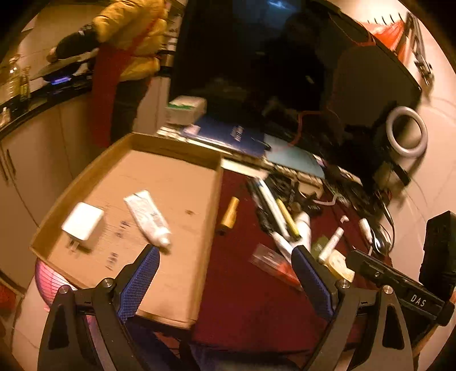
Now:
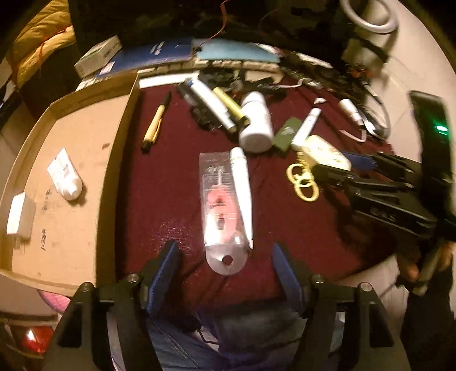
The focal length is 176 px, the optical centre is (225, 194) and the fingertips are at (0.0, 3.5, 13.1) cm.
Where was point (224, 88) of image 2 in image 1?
[283, 199]
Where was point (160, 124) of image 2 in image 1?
[236, 216]
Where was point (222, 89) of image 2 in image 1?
[282, 200]
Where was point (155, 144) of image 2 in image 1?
[230, 231]
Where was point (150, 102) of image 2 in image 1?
[224, 186]
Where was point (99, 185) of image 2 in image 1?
[190, 250]
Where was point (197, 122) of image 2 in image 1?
[260, 223]
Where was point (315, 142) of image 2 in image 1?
[336, 256]
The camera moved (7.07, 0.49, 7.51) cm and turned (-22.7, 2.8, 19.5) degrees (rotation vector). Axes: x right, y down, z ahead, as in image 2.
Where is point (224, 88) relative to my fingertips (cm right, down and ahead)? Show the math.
Same point in image 1: (283, 199)
Lens distortion: too large to triangulate
Depth by eye ≈ 22.5 cm
Right of the camera ≈ -0.2 cm
Down from the camera ≈ -15.6 cm
Offset = (right, down, depth) − fingertips = (-0.2, -15.6, 22.5) − (0.0, 3.5, 13.1) = (-0.2, -19.1, 9.4) cm
Would closing now pinch that exact spot? no
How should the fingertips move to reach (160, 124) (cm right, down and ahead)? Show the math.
Same point in image 1: (236, 216)
Lens distortion: too large to triangulate
Depth by eye ≈ 19.0 cm
Right of the camera ≈ -7.8 cm
Down from the camera ≈ -8.4 cm
Offset = (right, down, depth) − fingertips = (-7.8, -8.4, 19.0) − (0.0, 3.5, 13.1) = (-7.8, -11.9, 5.9) cm
Would closing now pinch that exact spot? no
